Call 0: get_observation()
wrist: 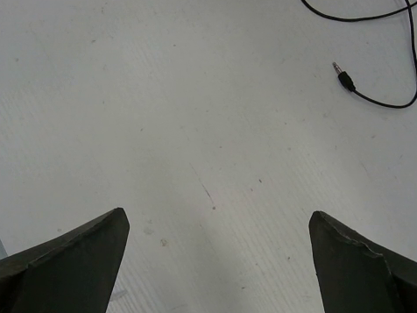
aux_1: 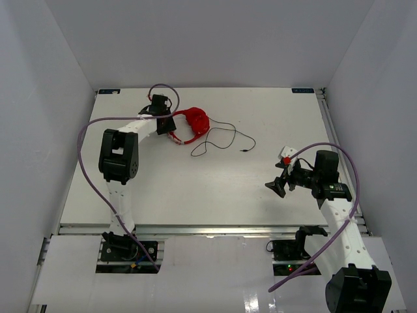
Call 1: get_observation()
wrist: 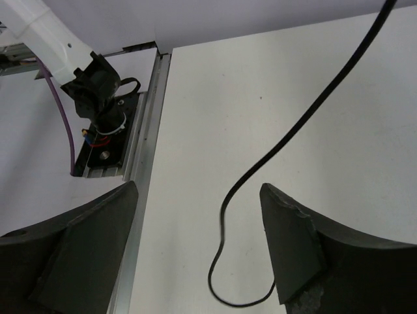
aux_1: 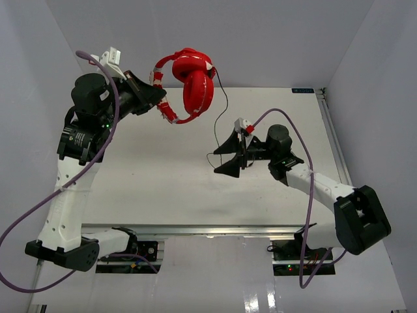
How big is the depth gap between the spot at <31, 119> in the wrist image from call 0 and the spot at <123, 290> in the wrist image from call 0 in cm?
4.0 centimetres
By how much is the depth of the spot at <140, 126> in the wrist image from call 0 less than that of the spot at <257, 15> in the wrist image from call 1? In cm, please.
35.5 centimetres
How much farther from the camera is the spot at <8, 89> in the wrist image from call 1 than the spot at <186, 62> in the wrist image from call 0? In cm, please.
43.1 centimetres
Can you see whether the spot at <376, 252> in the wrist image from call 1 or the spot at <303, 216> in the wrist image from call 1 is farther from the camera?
The spot at <303, 216> in the wrist image from call 1
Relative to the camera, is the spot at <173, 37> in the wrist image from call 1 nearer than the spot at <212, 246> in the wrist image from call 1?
Nope
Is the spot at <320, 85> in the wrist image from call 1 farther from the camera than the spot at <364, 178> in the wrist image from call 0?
Yep
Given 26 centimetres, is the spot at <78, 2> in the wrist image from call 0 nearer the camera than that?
Nope
